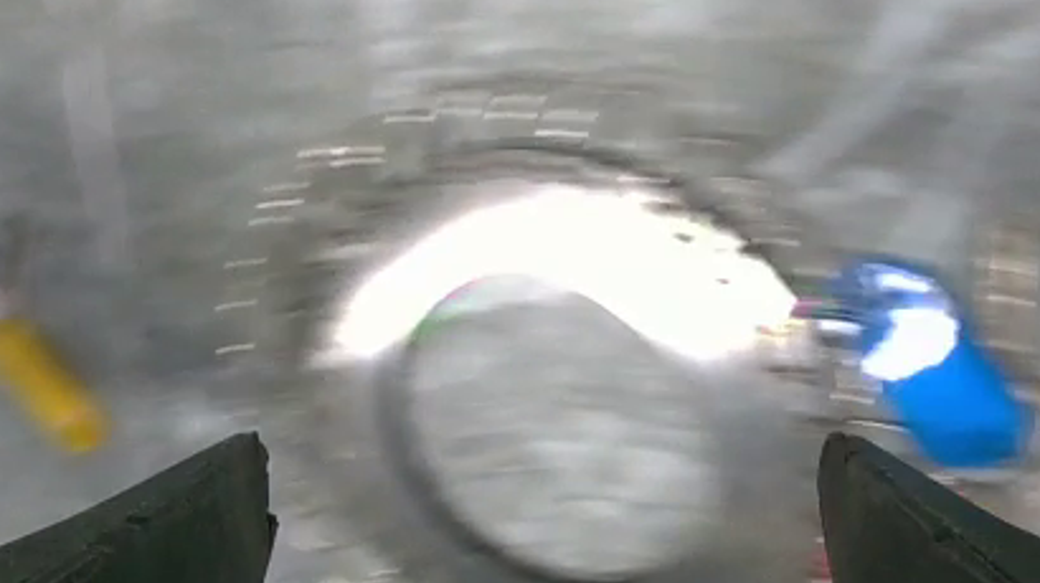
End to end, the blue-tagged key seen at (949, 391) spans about 5.2 cm.
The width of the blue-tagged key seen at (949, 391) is 2.2 cm.
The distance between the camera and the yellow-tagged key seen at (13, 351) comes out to 30.1 cm.
